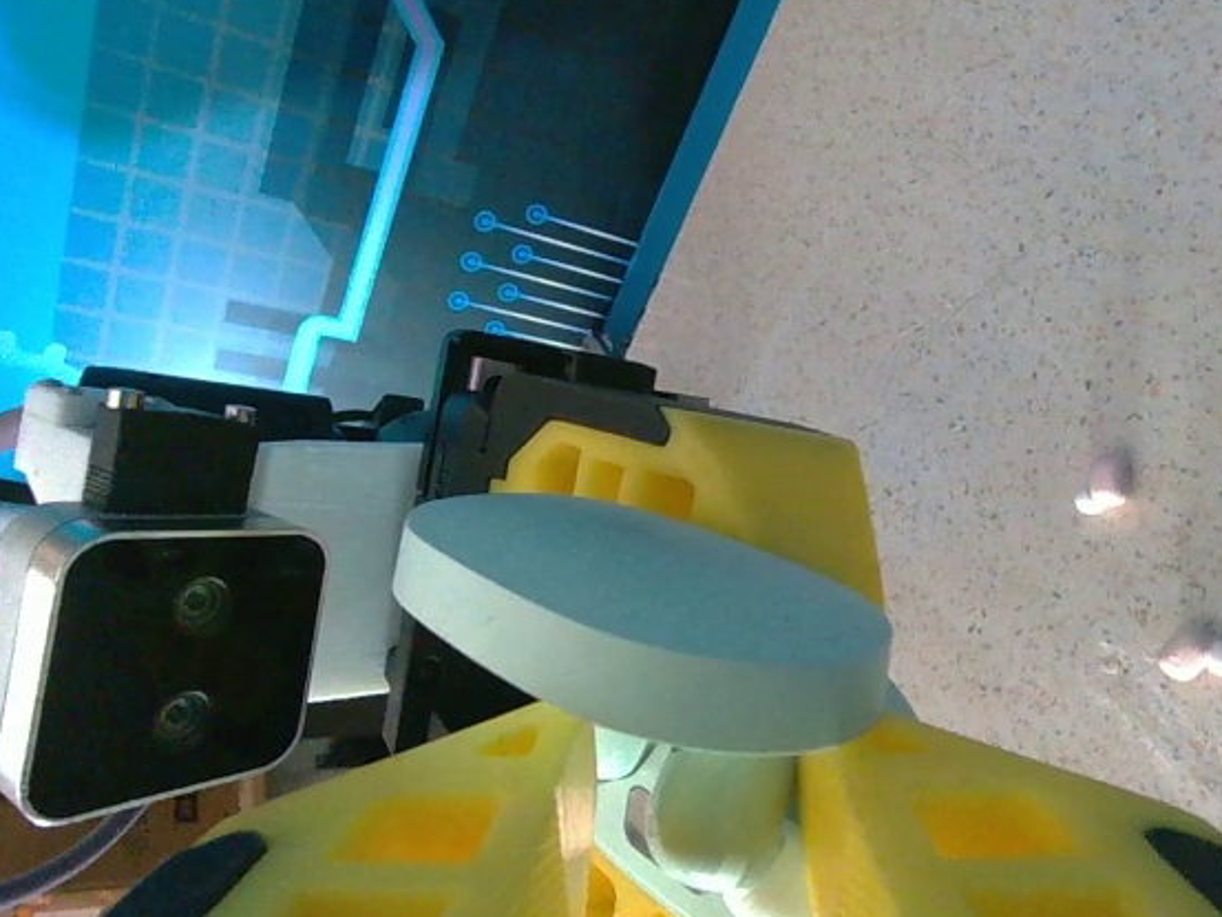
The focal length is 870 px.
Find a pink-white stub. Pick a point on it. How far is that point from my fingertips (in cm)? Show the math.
Where the fingertips would meet: pixel (699, 741), depth ≈ 9.3 cm
Pink-white stub: pixel (1112, 471), depth ≈ 35.1 cm
Forward = object depth − fingertip depth = 35.1 − 9.3 = 25.8 cm
Right of the fingertips ≈ 17.3 cm
Down from the fingertips ≈ -1.3 cm
Straight-line distance = √(forward² + right² + down²) = √(25.8² + 17.3² + (-1.3)²) = 31.1 cm
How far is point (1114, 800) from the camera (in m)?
0.066
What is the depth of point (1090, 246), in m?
0.387
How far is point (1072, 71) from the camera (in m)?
0.409
